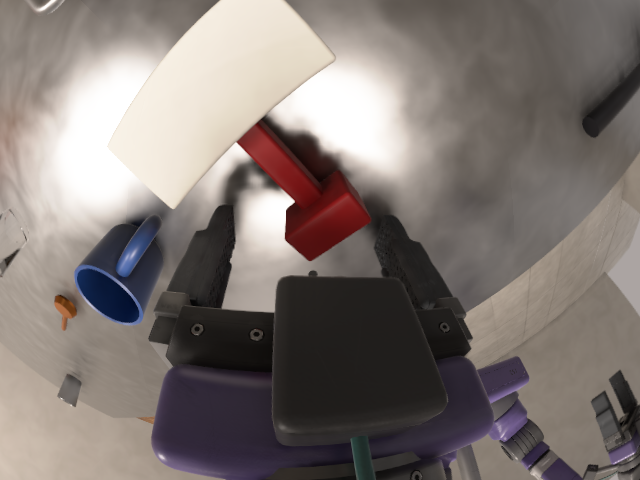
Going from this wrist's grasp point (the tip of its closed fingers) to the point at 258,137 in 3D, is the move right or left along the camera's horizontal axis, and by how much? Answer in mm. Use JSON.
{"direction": "left", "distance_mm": 20}

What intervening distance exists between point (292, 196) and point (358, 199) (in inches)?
1.29

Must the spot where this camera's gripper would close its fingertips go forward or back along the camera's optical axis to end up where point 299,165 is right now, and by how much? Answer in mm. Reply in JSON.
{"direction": "back", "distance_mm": 42}

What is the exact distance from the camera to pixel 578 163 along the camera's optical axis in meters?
0.144

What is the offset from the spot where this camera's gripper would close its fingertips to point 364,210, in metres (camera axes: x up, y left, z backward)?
(0.006, -0.029, 0.043)

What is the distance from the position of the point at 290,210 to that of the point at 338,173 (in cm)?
3.4

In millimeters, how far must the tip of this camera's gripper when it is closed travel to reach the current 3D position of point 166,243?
109

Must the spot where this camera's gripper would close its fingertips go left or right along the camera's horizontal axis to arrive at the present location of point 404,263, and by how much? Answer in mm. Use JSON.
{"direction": "right", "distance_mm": 50}

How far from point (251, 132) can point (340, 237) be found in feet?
0.215

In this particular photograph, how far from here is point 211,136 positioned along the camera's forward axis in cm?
8.7

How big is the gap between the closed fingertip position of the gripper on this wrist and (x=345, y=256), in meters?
0.042

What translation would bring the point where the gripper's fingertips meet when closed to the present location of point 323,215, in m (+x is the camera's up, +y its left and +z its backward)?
(0.003, -0.009, 0.044)

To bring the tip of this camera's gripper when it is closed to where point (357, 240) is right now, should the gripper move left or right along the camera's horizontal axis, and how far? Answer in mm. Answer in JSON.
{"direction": "right", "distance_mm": 34}

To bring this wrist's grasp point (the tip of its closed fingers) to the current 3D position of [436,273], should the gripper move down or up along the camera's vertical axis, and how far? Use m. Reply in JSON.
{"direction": "down", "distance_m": 0.024}

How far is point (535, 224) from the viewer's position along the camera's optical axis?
18.5cm

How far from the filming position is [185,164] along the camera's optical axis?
93mm

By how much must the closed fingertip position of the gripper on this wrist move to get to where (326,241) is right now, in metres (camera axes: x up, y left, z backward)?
(-0.009, -0.011, 0.036)

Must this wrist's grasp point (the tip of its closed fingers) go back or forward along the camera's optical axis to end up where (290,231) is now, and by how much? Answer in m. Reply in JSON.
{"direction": "back", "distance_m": 0.038}

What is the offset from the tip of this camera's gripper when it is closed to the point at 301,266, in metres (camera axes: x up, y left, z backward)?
(-0.028, 0.006, -0.028)

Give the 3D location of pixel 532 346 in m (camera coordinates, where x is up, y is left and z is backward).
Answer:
(-1.831, -3.653, -2.849)
